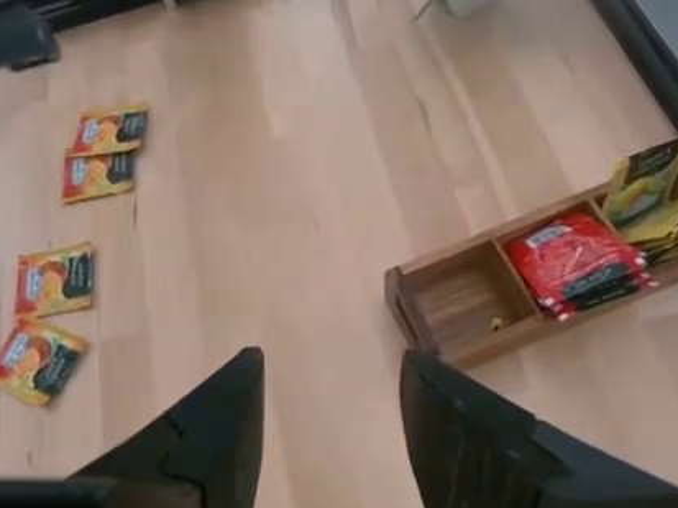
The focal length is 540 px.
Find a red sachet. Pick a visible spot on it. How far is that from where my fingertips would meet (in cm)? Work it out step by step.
Where the fingertips would meet: pixel (339, 383), depth ≈ 10.9 cm
Red sachet: pixel (577, 262), depth ≈ 35.7 cm
Ahead = object depth - fingertip depth = 35.7 - 10.9 = 24.8 cm
Right of the fingertips ≈ 18.4 cm
Down from the fingertips ≈ -3.9 cm
Straight-line distance = √(ahead² + right² + down²) = √(24.8² + 18.4² + (-3.9)²) = 31.1 cm
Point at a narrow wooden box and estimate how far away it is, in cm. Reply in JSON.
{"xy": [460, 309], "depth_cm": 41.1}
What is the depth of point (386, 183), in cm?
47.7
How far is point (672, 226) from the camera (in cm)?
34.5
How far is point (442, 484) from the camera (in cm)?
8.6
